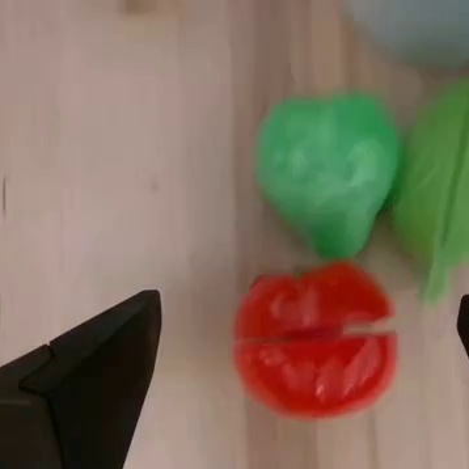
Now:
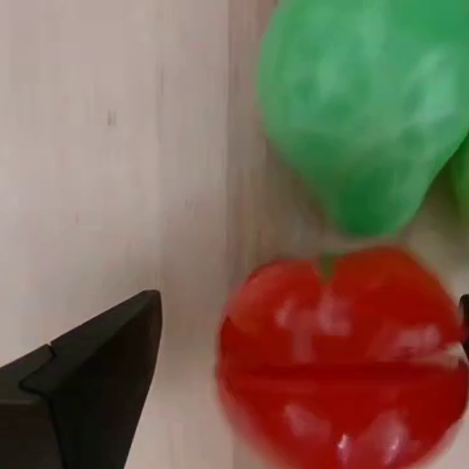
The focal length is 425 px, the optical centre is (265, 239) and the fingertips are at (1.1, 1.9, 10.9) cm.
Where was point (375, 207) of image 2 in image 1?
[335, 239]
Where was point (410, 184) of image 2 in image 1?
[356, 223]
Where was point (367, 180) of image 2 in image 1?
[328, 221]
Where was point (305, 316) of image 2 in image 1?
[290, 307]
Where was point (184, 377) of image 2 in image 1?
[214, 360]
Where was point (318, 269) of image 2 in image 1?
[296, 276]
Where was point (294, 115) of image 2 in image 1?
[277, 183]
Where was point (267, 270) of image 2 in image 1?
[263, 279]
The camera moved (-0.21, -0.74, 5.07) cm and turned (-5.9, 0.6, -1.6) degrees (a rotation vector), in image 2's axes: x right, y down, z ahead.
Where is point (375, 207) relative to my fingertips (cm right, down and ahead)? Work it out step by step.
Same point in image 1: (335, 239)
Lens distortion: small
With the camera's turn undone = (335, 239) rotated by (5.9, -0.6, 1.6) degrees = (331, 197)
Parallax in x = 331 - 375 = -44 px
Pixels from centre = 331 - 265 = 66 px
Depth = (focal length × move right - pixels from centre × move ahead) / parallax = (425 × (-0.21) - 66 × 5.07) / (-44) = (-89.25 - 334.62) / (-44) = -423.87 / (-44) = 9.6 cm
Right of the camera = (x - centre x) × depth / focal length = (375 - 265) × 9.6 / 425 = 2.5 cm
Down from the camera = (y - centre y) × depth / focal length = (207 - 239) × 9.6 / 425 = -0.7 cm
From the fingertips = (right, down, depth) - fingertips = (2.5, -0.7, 9.6) - (1.1, 1.9, 10.9) = (1.4, -2.6, -1.3) cm
Between the fingers? no
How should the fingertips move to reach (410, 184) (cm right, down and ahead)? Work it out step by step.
Same point in image 1: (356, 223)
Lens distortion: small
With the camera's turn undone = (356, 223) rotated by (5.9, -0.6, 1.6) degrees = (353, 181)
Parallax in x = 353 - 410 = -57 px
Pixels from centre = 353 - 265 = 88 px
Depth = (focal length × move right - pixels from centre × move ahead) / parallax = (425 × (-0.21) - 88 × 5.07) / (-57) = (-89.25 - 446.16) / (-57) = -535.41 / (-57) = 9.4 cm
Right of the camera = (x - centre x) × depth / focal length = (410 - 265) × 9.4 / 425 = 3.2 cm
Down from the camera = (y - centre y) × depth / focal length = (184 - 239) × 9.4 / 425 = -1.2 cm
From the fingertips = (right, down, depth) - fingertips = (3.2, -1.2, 9.4) - (1.1, 1.9, 10.9) = (2.1, -3.1, -1.5) cm
Between the fingers? no
